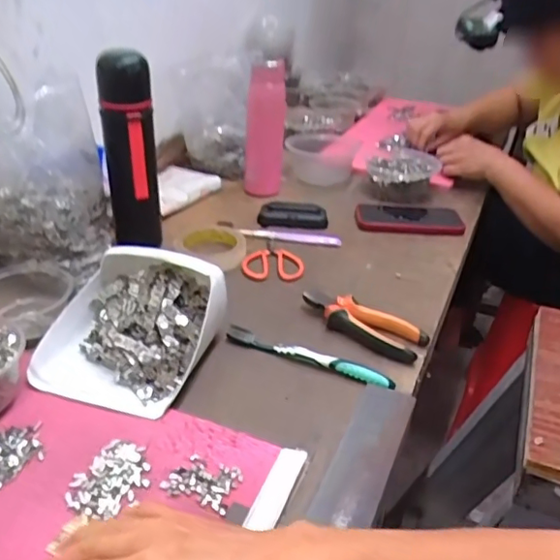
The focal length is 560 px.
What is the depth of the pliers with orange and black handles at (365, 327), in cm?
64.3
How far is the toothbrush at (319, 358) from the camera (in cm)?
59.2
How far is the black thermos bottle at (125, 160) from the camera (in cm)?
73.2
